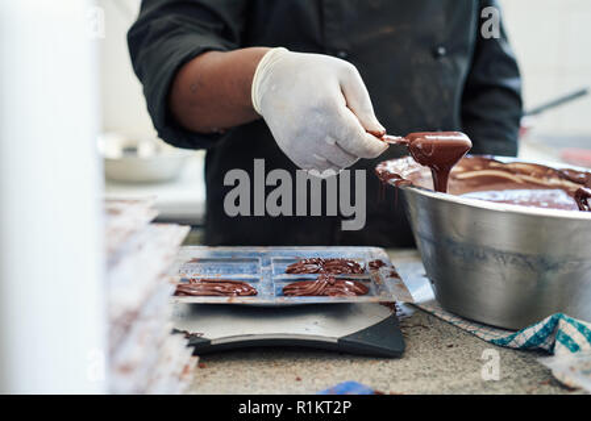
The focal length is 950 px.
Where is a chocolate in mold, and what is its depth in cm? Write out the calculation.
Position in the image: (325, 287)
Edges: (283, 287), (366, 287)
Span in the image = 366 - 283 = 83 px
Actual span ≈ 8.3 cm
Depth = focal length · actual span / span in the image = 950 · 8.3 / 83 = 95.0 cm
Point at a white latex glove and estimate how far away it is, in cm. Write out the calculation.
Position in the image: (316, 109)
Edges: (262, 58), (374, 157)
Span in the image = √((374 - 262)² + (157 - 58)²) = 149 px
Actual span ≈ 15.5 cm
Depth = focal length · actual span / span in the image = 950 · 15.5 / 149 = 98.8 cm
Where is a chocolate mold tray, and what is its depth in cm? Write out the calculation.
Position in the image: (277, 278)
Edges: (174, 270), (403, 283)
Span in the image = √((403 - 174)² + (283 - 270)²) = 229 px
Actual span ≈ 24.3 cm
Depth = focal length · actual span / span in the image = 950 · 24.3 / 229 = 100.8 cm
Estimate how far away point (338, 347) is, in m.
0.896
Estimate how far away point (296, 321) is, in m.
0.922
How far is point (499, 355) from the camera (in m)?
0.916
